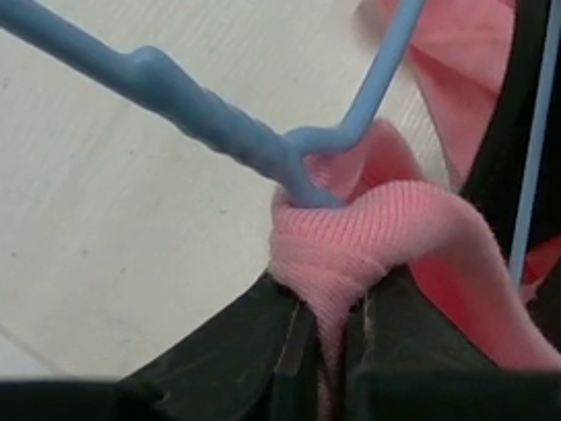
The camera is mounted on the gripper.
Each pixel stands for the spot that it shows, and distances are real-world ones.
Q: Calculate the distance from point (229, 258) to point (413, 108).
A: 101 mm
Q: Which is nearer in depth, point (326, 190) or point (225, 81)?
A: point (326, 190)
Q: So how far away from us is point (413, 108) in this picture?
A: 345 mm
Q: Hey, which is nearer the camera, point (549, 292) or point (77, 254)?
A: point (549, 292)
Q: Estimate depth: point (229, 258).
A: 330 mm
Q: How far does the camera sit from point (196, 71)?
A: 354 mm
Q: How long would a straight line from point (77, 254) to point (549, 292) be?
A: 192 mm
